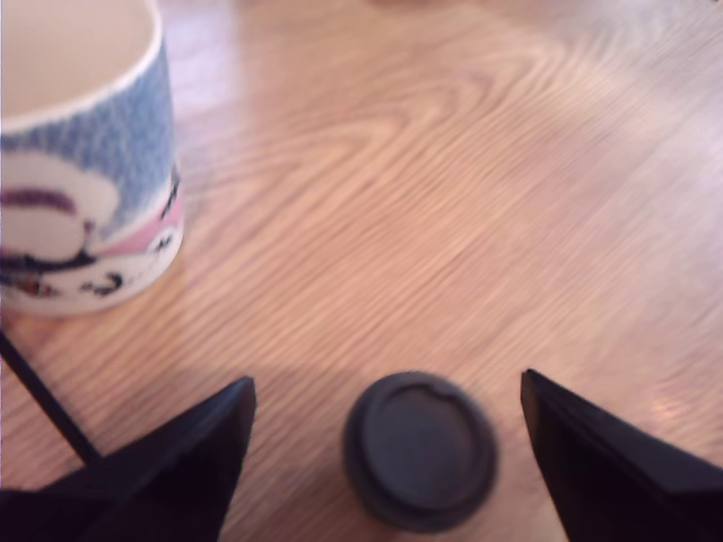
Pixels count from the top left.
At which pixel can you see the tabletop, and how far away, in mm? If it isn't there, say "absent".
(452, 171), 239 mm

